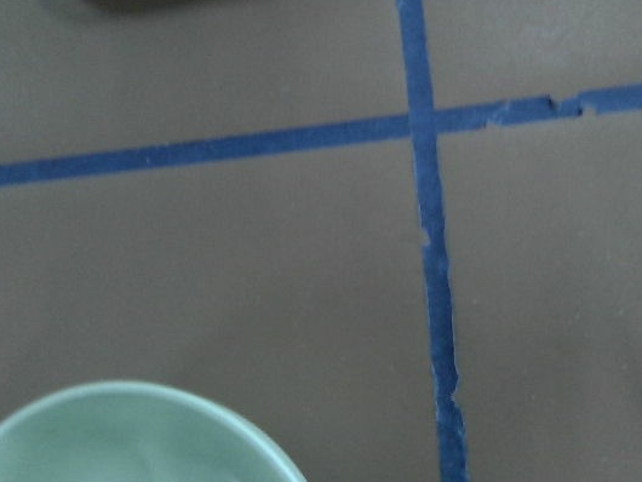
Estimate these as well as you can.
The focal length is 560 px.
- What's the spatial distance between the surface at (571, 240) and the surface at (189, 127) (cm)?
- 15.7 centimeters.
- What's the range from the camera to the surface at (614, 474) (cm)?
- 18.9 centimeters.
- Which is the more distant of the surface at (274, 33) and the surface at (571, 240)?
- The surface at (274, 33).
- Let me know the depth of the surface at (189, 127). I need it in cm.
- 23.7 centimeters.
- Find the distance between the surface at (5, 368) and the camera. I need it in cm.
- 23.3 centimeters.
